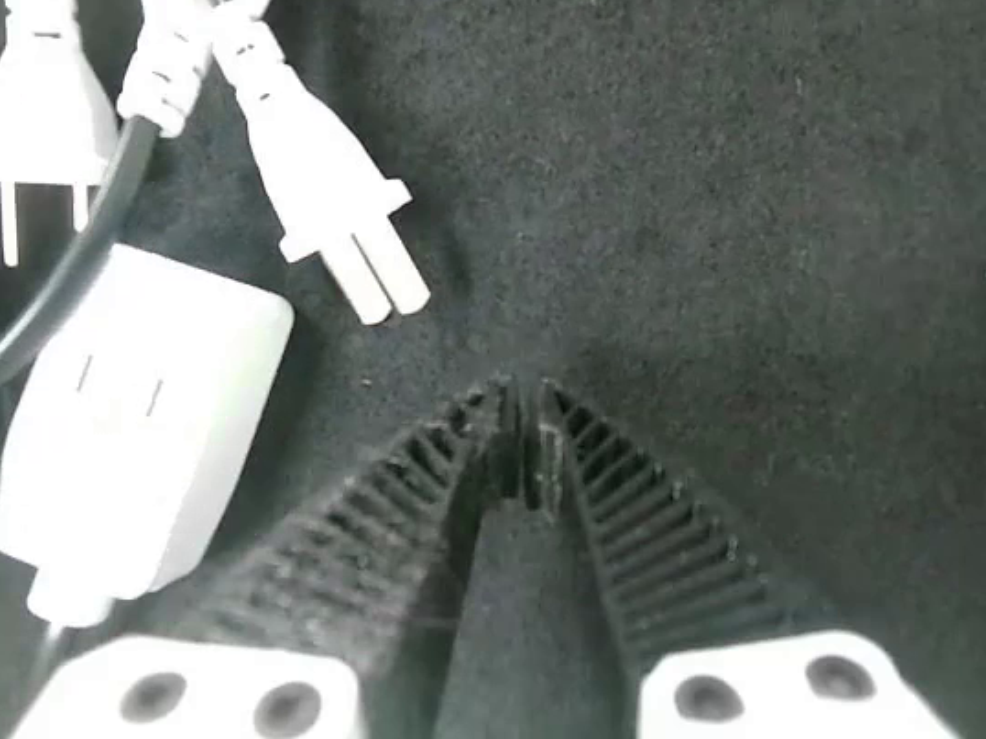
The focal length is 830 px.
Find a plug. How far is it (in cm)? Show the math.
Pixel: (143, 398)
Edges: (62, 624), (190, 268)
Apparent size = √((190 − 62)² + (624 − 268)²) = 378 px
True size ≈ 5.5 cm
Distance from the camera = focal length × true size / apparent size = 830 × 5.5 / 378 = 12.1 cm
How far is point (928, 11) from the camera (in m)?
0.137
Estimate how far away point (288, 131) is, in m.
0.128
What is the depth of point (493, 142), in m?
0.140
